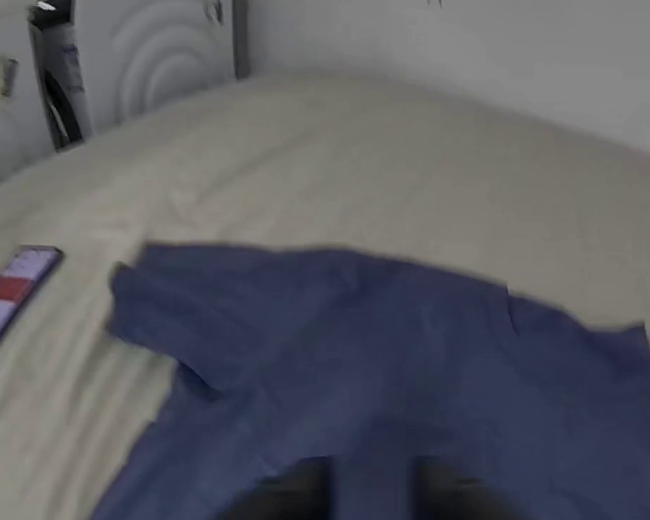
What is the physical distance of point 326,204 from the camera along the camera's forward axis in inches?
18.44

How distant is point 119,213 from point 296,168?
0.240 meters

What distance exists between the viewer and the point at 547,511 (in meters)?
0.191

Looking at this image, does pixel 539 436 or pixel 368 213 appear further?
pixel 368 213

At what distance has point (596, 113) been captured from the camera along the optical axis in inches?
34.26

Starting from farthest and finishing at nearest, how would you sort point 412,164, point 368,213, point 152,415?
1. point 412,164
2. point 368,213
3. point 152,415

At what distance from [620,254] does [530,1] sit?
801 mm

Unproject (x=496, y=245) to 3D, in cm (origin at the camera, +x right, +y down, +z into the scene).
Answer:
(18.3, -1.7, 40.5)

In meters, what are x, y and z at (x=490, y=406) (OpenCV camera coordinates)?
(0.116, 0.104, 0.257)

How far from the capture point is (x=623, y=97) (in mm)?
809

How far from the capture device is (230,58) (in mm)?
1169

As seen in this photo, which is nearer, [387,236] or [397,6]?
[387,236]

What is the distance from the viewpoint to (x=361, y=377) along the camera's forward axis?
0.283 metres

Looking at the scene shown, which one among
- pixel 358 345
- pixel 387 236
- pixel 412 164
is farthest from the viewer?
pixel 412 164

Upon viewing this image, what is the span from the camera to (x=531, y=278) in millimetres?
362

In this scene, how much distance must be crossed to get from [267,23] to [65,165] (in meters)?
0.903

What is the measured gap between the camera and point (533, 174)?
56.2 cm

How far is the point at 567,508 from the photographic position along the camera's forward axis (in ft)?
0.621

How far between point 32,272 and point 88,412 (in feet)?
0.703

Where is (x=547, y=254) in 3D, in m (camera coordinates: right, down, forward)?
(0.242, -0.009, 0.394)

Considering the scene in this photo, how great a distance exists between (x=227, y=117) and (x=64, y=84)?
17.66 inches

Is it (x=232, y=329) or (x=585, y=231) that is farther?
(x=585, y=231)

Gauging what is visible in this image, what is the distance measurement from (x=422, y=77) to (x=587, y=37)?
479mm
